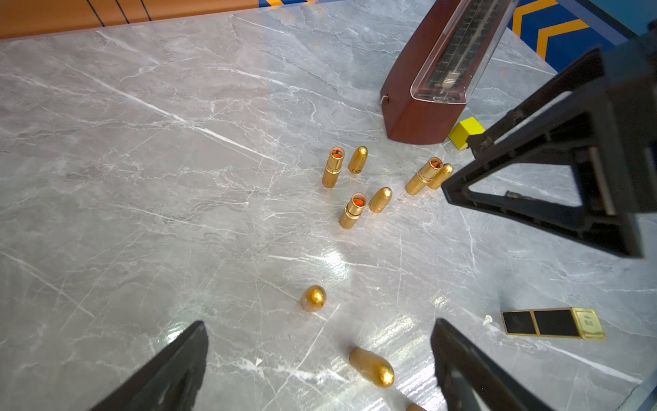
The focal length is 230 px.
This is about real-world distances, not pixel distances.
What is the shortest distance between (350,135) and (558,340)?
33.6 cm

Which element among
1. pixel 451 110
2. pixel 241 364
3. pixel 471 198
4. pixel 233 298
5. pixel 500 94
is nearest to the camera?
pixel 471 198

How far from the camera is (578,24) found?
0.490 meters

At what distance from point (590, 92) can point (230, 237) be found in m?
0.274

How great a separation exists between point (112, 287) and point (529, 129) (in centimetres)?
33.6

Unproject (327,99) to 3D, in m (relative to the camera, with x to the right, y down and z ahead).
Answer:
(0.010, -0.149, 0.364)

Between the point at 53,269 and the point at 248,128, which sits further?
the point at 248,128

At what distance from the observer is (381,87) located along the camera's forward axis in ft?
1.289

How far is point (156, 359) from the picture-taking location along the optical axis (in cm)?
7.1

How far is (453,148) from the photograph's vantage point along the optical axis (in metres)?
0.355

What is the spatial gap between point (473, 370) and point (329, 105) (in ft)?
1.132

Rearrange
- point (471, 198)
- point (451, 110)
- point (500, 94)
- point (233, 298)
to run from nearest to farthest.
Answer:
point (471, 198) < point (233, 298) < point (451, 110) < point (500, 94)

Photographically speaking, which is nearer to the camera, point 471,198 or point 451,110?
point 471,198

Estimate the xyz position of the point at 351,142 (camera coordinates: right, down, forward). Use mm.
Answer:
(44, -80, 335)

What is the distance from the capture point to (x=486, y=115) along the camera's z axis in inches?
15.66

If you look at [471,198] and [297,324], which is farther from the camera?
[297,324]

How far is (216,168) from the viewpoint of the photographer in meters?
0.290

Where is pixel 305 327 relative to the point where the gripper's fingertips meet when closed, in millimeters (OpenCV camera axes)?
(-17, 68, 136)

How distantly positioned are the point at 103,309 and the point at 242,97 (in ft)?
0.935

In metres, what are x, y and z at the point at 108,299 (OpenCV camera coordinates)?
(-0.202, 0.088, 0.219)

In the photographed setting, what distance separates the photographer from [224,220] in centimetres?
26.5

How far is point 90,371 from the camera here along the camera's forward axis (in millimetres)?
197

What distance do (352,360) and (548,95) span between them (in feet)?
0.791

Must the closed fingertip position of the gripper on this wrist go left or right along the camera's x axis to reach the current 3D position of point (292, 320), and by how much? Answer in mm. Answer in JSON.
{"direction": "left", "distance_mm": 30}

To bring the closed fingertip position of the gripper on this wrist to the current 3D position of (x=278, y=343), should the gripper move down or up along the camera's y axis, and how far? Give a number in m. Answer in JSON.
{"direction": "down", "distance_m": 0.078}

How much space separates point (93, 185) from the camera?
0.858 feet

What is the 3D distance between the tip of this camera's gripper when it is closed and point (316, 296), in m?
0.083
